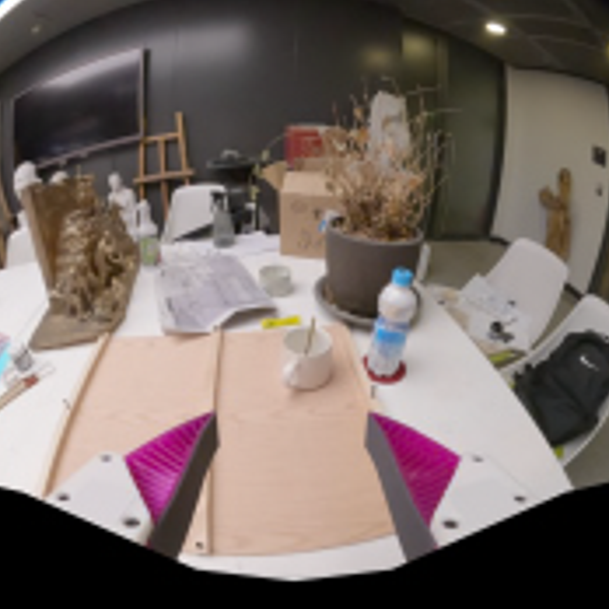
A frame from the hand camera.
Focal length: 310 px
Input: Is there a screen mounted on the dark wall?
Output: Yes, there is
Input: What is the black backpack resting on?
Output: A white chair
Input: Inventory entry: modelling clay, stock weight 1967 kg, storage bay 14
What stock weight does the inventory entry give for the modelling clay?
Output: The stock weight of the modelling clay is 1967 kg.
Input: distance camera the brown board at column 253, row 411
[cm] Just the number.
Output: 48.0
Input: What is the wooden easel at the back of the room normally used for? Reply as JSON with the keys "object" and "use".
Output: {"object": "easel", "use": "holding up a canvas or drawing board while someone paints or draws"}
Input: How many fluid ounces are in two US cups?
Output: Two US cups contain 16 US fluid ounces.
